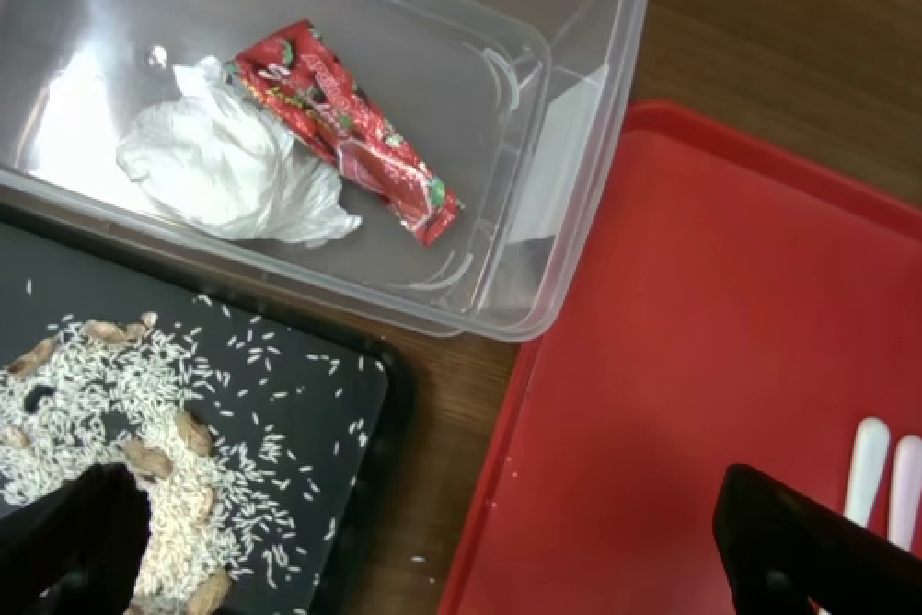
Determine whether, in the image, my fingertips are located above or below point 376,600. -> above
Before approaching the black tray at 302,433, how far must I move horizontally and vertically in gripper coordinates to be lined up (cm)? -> left 6.8 / down 13.7
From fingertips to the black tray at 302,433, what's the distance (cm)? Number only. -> 23.5
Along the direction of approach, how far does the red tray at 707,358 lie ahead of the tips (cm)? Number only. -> 23.2
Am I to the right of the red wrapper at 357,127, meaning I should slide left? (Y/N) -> Y
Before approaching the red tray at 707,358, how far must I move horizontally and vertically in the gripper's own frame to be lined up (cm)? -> right 16.6 / down 12.5
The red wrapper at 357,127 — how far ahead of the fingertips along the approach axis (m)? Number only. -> 0.252
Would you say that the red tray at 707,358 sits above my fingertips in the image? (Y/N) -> Y
